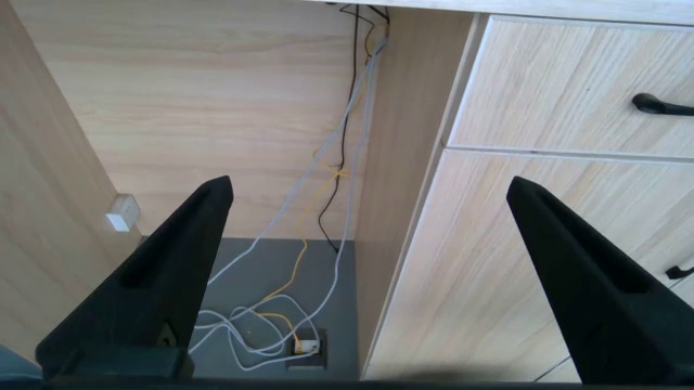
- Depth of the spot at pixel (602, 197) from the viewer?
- It's about 374 mm away.
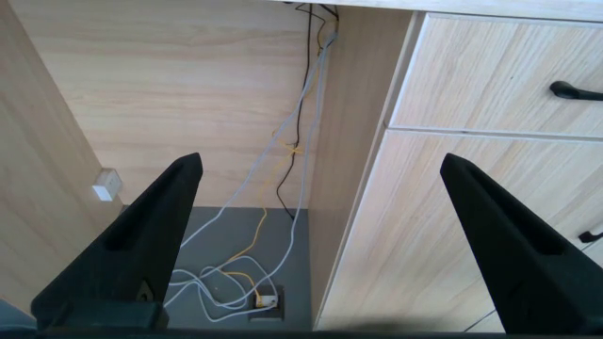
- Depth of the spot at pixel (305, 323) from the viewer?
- It's about 1075 mm away.
